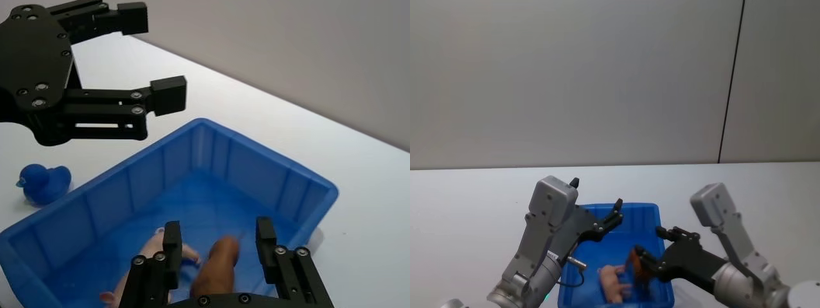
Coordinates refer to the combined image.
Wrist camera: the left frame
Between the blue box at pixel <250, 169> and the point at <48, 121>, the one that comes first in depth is the point at <48, 121>.
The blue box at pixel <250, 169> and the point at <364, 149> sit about 223 millimeters from each other.
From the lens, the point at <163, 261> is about 143 millimeters away.
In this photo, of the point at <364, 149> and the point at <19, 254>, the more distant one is the point at <364, 149>.
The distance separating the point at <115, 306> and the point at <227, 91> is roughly 417 millimeters.
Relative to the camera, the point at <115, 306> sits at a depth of 238 millimeters.
